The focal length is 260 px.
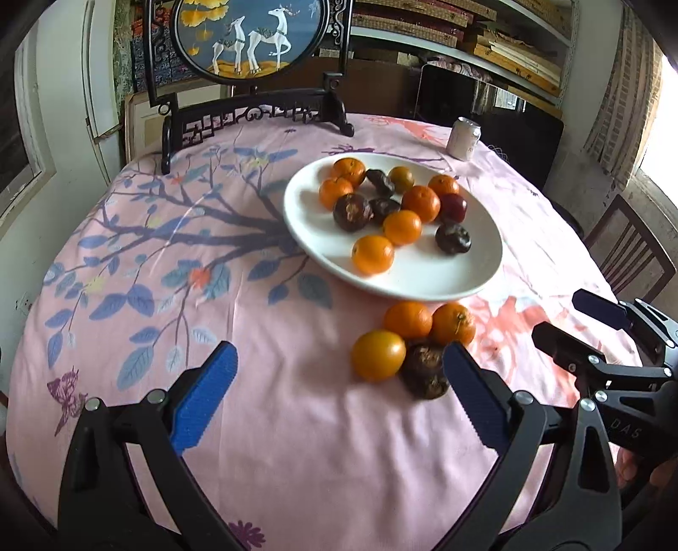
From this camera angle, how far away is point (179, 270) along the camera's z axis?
22.5 cm

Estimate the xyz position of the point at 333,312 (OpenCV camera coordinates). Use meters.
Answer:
(-0.004, 0.036, 0.213)

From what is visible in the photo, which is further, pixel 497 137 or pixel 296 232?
pixel 497 137

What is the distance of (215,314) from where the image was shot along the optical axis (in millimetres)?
198

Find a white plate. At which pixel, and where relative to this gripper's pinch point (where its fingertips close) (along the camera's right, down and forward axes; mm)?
(423, 279), offset (81, -24, 111)

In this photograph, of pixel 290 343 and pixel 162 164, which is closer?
pixel 290 343

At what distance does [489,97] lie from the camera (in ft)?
3.000

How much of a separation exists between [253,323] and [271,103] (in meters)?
0.448

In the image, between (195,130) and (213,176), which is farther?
(195,130)

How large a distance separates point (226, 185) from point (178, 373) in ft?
0.871

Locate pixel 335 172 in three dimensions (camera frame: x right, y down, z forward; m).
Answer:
(-0.005, -0.122, 0.315)

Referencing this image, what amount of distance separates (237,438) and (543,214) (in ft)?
1.839

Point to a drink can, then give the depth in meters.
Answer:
(464, 138), 0.454 meters

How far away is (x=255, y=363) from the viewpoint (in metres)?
0.177

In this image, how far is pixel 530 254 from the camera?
0.296 meters

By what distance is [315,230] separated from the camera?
0.264 meters

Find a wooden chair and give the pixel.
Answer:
[632,249]

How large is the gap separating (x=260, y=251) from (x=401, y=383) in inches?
6.96

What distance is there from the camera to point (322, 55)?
0.908m

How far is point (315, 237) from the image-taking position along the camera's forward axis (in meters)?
0.257
